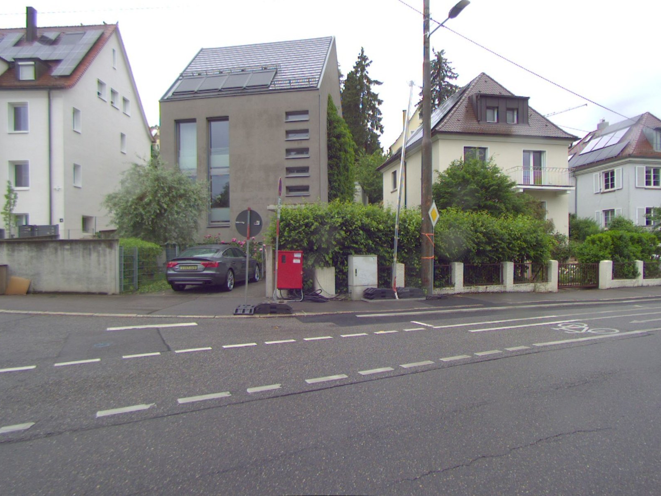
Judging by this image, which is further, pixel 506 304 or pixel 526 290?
pixel 526 290

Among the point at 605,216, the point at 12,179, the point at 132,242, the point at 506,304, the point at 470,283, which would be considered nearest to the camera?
the point at 506,304

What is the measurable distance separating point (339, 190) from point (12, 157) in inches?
703

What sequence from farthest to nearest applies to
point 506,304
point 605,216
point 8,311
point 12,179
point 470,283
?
point 605,216 > point 12,179 > point 470,283 > point 506,304 > point 8,311

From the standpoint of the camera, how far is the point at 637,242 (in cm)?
1934

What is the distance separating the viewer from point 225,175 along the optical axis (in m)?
20.7

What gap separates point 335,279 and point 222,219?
9428mm

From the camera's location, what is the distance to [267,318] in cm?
837

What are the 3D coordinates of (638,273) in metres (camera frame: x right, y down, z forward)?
(13.93, 1.12, 18.46)

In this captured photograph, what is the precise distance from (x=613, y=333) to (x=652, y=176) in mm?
34321

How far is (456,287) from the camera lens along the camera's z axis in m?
13.5

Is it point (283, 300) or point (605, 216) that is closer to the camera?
point (283, 300)

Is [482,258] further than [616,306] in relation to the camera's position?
Yes

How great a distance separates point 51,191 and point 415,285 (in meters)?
20.2

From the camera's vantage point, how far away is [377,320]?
8.44 metres

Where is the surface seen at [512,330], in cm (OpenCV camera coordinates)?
(337, 148, 755)

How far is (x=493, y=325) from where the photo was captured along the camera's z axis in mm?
7990

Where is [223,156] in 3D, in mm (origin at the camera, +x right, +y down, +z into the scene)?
(-5087, -4191, 19405)

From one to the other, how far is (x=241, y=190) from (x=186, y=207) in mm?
4294

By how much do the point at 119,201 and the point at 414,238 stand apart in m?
10.6

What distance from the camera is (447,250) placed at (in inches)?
537

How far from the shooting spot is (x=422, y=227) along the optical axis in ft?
41.0

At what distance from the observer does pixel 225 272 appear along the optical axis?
12312 millimetres
